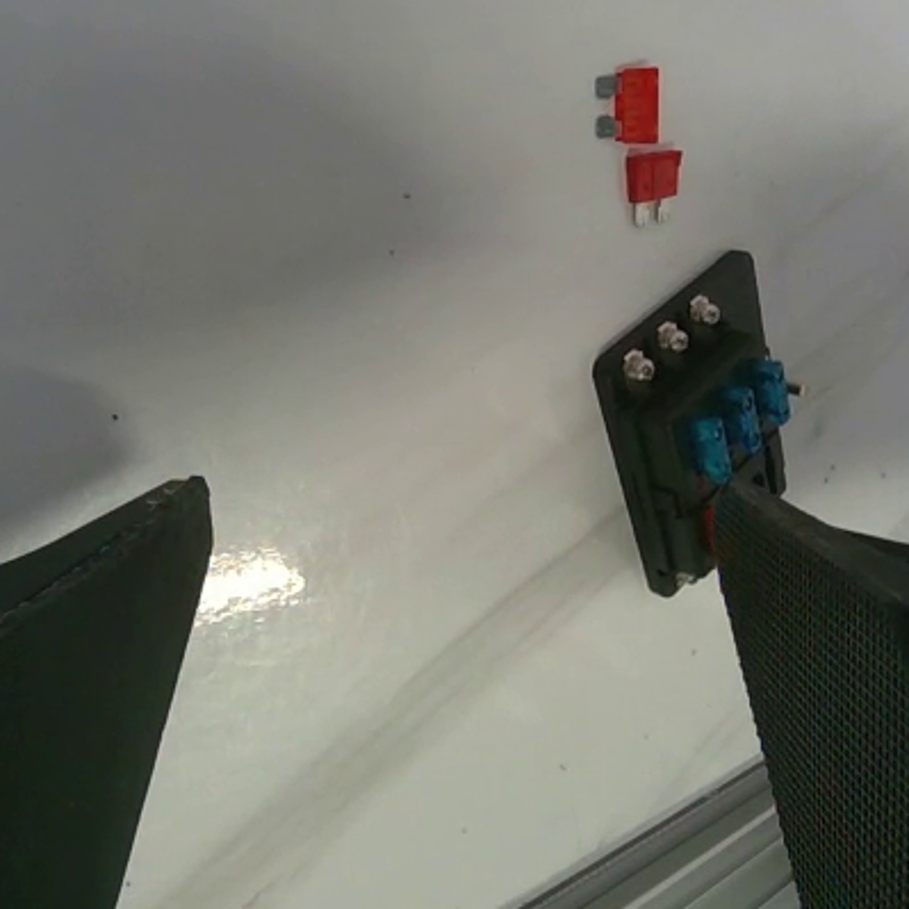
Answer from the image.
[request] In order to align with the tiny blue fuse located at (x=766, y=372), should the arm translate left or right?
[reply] right
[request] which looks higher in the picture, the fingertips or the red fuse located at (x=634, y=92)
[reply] The red fuse located at (x=634, y=92)
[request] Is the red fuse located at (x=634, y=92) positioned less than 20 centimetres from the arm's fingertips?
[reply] Yes
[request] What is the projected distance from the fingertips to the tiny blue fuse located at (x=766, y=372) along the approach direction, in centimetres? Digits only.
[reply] 7.7
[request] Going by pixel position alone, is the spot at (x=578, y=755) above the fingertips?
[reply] No
